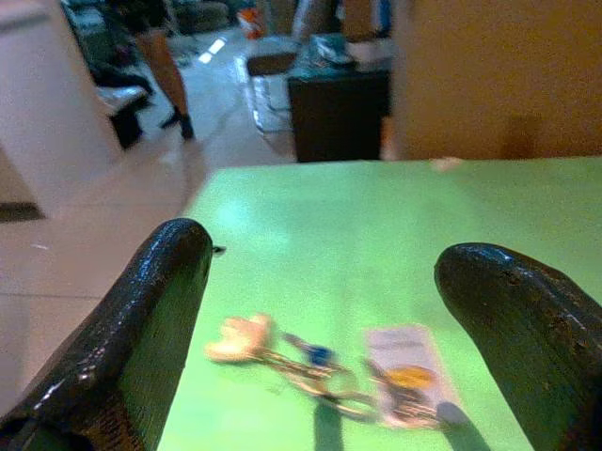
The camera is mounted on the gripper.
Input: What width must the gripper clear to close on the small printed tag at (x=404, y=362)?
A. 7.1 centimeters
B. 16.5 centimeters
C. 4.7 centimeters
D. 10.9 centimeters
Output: C. 4.7 centimeters
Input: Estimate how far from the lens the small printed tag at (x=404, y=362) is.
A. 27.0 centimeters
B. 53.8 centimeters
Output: A. 27.0 centimeters
